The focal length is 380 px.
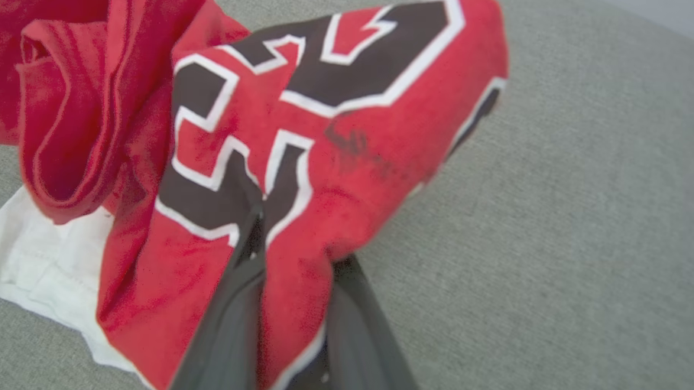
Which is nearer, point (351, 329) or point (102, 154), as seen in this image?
point (351, 329)

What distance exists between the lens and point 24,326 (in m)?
0.158

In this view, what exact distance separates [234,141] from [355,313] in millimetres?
53

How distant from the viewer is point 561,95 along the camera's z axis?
0.257 metres

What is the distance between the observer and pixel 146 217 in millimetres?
110

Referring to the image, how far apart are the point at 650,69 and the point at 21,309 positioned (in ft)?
1.375

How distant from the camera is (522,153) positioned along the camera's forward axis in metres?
0.231

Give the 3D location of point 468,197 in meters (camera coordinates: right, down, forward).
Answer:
(0.064, 0.001, 0.213)

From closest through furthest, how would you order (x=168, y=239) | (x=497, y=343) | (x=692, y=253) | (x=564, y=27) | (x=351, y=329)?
(x=351, y=329)
(x=168, y=239)
(x=497, y=343)
(x=692, y=253)
(x=564, y=27)

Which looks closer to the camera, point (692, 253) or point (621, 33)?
point (692, 253)

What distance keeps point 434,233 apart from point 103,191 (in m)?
0.154

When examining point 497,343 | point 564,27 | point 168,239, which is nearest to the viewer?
point 168,239

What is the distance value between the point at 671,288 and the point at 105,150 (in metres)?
0.272

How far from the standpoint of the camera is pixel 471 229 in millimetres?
207

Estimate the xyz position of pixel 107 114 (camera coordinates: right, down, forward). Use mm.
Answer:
(-70, -24, 100)

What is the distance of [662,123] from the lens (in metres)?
0.264

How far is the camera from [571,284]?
0.206 meters

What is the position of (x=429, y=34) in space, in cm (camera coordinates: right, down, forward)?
(1.6, -3.2, 7.7)

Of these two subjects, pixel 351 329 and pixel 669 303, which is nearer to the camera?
pixel 351 329

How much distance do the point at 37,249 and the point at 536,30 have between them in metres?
0.336

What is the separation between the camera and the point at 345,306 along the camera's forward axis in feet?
0.226

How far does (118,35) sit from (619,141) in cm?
27.5

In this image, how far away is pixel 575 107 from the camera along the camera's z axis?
0.836 feet
